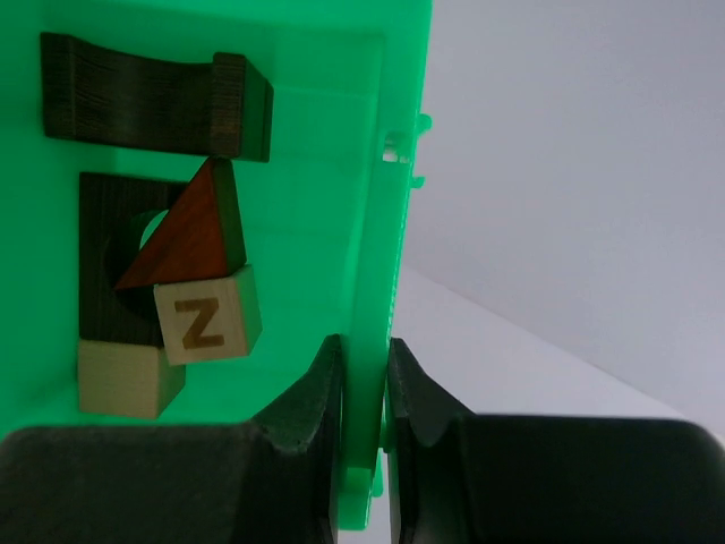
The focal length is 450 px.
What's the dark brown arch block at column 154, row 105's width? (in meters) 0.032 meters
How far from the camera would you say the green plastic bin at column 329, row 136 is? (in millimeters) 198 millimeters
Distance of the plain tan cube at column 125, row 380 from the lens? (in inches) 7.2 inches
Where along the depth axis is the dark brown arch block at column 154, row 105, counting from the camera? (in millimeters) 163 millimeters
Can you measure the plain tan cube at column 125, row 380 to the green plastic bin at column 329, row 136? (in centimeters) 13.5 centimeters
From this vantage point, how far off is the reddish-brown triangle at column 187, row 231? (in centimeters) 16.5 centimeters
